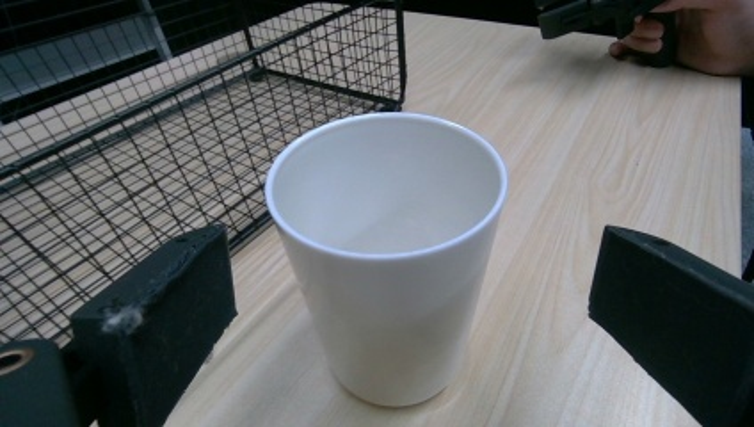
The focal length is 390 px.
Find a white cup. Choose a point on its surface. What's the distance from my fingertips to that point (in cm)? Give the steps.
Where the fingertips would meet: pixel (410, 239), depth ~ 11.4 cm
White cup: pixel (386, 189), depth ~ 16.2 cm
Forward = object depth - fingertip depth = 16.2 - 11.4 = 4.8 cm
Right of the fingertips ~ -0.6 cm
Down from the fingertips ~ -1.8 cm
Total distance = sqrt(forward**2 + right**2 + down**2) = sqrt(4.8**2 + (-0.6)**2 + (-1.8)**2) = 5.2 cm
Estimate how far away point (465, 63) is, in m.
0.433
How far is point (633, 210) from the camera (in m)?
0.243
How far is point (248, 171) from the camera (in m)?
0.299
